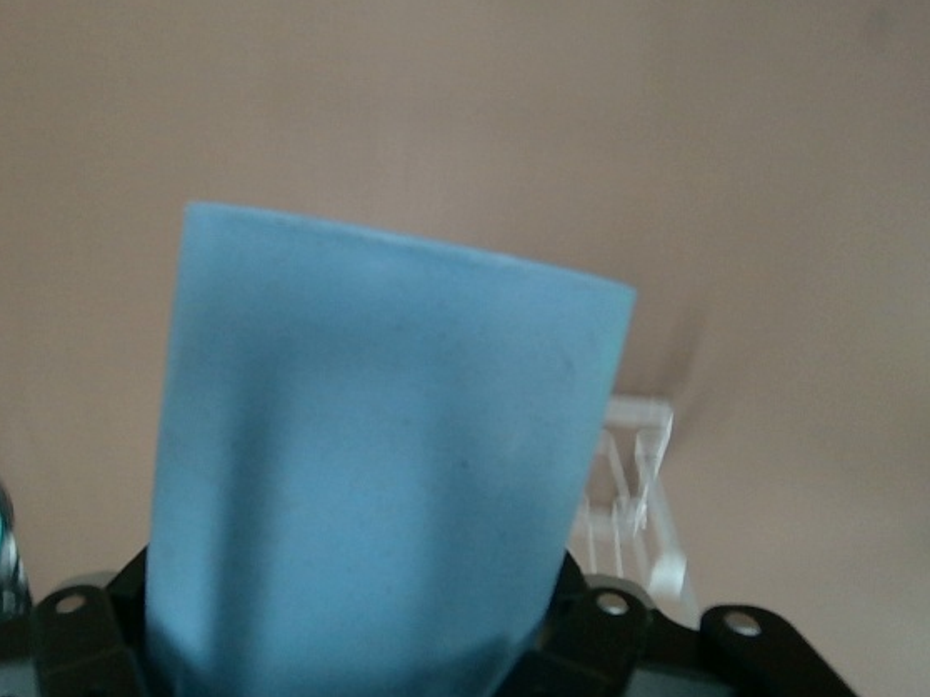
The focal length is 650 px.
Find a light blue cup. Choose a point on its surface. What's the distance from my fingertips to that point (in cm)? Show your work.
Where the fingertips would meet: pixel (361, 551), depth ≈ 16.4 cm
Light blue cup: pixel (384, 401), depth ≈ 9.0 cm
Ahead = object depth - fingertip depth = 9.0 - 16.4 = -7.4 cm
Right of the fingertips ≈ 0.8 cm
Down from the fingertips ≈ -4.9 cm
Distance = √(ahead² + right² + down²) = √((-7.4)² + 0.8² + (-4.9)²) = 8.9 cm
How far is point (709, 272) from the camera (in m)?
0.47
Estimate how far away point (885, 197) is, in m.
0.43
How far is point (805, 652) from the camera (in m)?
0.10
